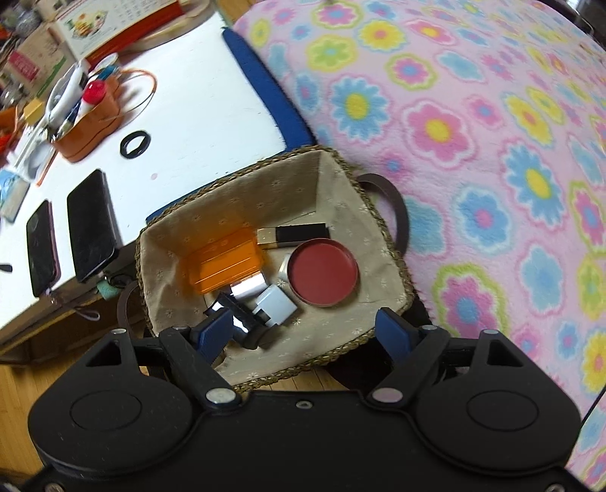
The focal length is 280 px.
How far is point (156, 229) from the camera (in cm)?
26.4
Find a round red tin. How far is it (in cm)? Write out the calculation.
Pixel: (323, 271)
Endpoints: (291, 288), (354, 256)
Size in pixels = sqrt((354 - 291)^2 + (288 - 256)^2) = 71 px
True size ≈ 7.5 cm
Distance = focal length * true size / size in pixels = 280 * 7.5 / 71 = 29.6 cm
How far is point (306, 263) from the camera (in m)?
0.309
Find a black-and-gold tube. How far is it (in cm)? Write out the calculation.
Pixel: (291, 234)
Endpoints: (257, 239), (329, 231)
Size in pixels = sqrt((329 - 257)^2 + (239 - 231)^2) = 72 px
True size ≈ 8.4 cm
Distance = focal length * true size / size in pixels = 280 * 8.4 / 72 = 32.7 cm
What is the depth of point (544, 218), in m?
0.173
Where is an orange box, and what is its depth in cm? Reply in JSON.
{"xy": [224, 265], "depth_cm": 31.7}
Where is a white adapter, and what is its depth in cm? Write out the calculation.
Pixel: (274, 305)
Endpoints: (261, 294), (286, 319)
Size in pixels = sqrt((286 - 261)^2 + (319 - 294)^2) = 35 px
True size ≈ 3.7 cm
Distance = focal length * true size / size in pixels = 280 * 3.7 / 35 = 29.6 cm
